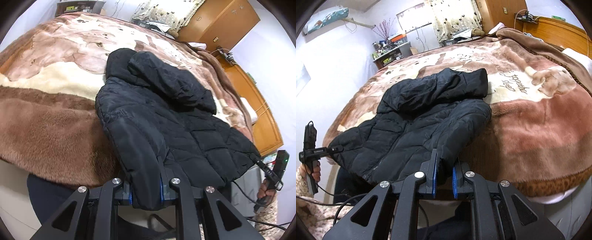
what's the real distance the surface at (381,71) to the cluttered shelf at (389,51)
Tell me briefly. About 2.7 feet.
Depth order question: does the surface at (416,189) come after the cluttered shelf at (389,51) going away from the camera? No.
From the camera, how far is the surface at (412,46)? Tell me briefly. About 6.2 feet from the camera.
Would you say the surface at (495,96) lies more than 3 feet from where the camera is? No.
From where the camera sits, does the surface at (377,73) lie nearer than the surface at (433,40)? Yes.
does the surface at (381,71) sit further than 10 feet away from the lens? No.
